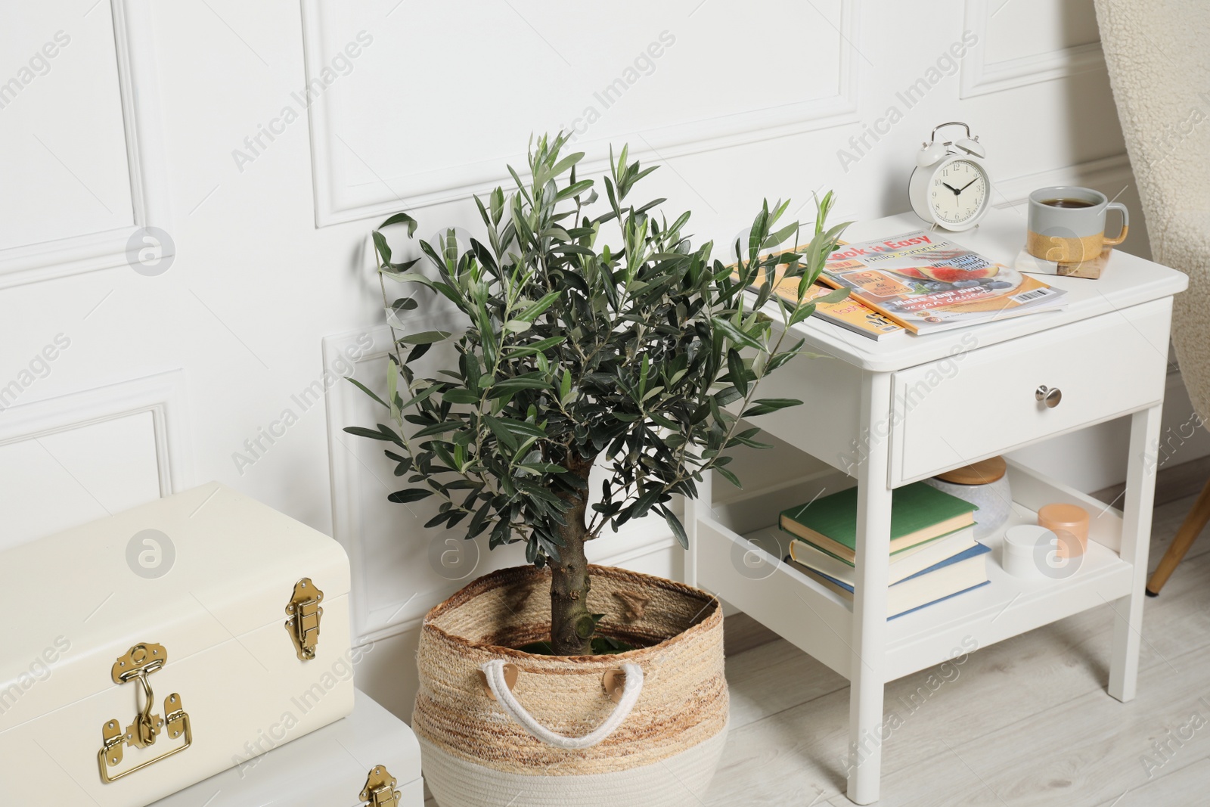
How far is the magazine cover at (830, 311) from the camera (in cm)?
331.7
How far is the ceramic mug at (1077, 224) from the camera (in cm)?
343.2
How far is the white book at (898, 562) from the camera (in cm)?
345.0
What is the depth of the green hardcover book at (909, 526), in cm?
347.7
